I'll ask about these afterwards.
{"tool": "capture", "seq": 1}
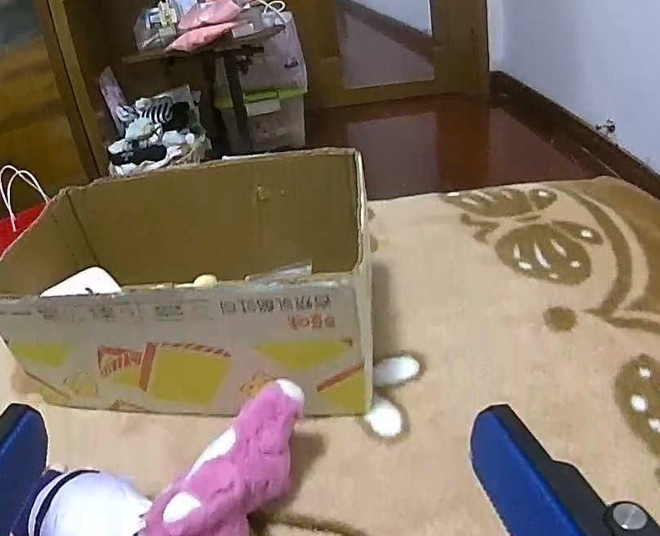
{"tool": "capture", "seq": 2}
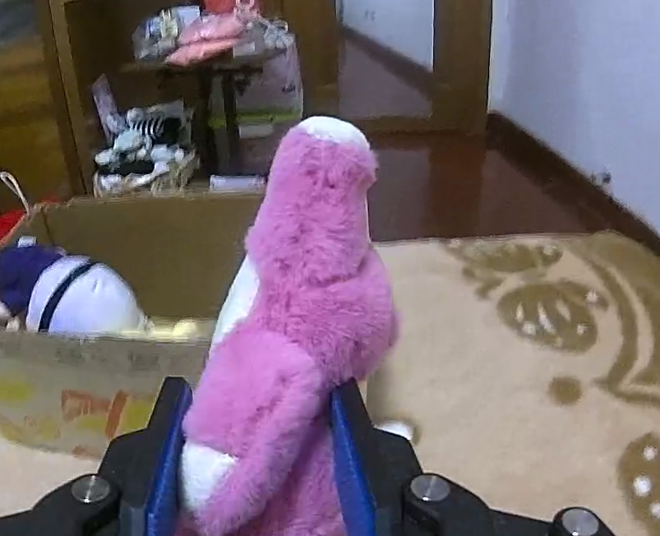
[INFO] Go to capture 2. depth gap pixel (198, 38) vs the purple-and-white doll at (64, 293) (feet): 2.7
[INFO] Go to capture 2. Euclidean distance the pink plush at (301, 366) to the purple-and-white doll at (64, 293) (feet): 0.7
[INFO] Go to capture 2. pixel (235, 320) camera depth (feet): 0.4
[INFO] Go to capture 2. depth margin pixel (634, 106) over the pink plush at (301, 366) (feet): 3.7
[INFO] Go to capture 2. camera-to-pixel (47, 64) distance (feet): 3.6
